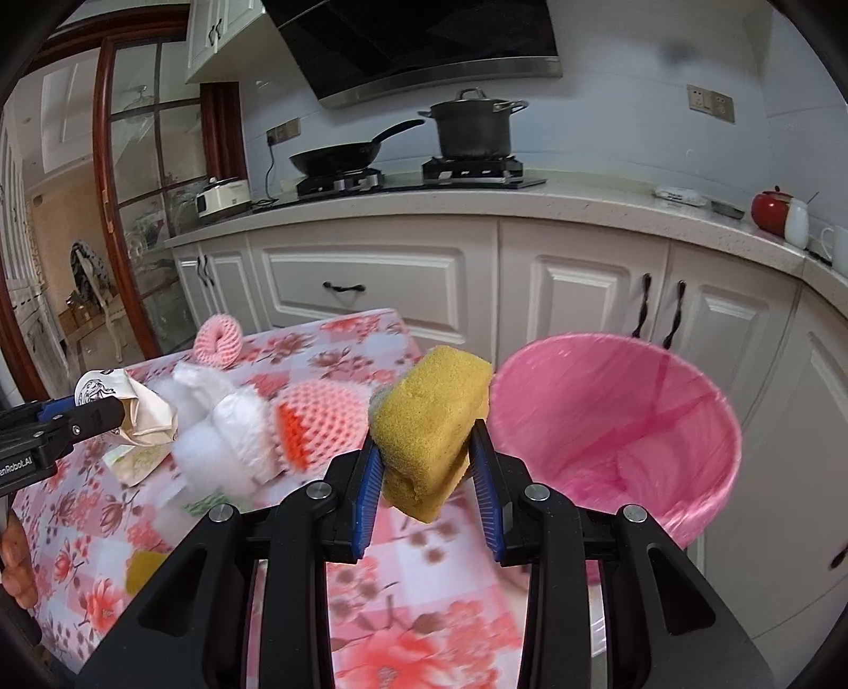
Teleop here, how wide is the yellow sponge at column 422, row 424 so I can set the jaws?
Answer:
About 3.2 cm across.
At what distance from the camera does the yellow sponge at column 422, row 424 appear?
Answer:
I'd say 9.2 cm.
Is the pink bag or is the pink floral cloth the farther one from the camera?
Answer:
The pink bag is further away.
